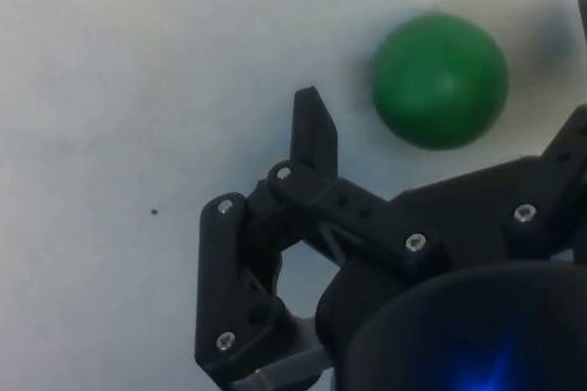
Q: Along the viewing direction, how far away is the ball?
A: 0.225 metres
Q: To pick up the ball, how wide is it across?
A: 0.043 metres
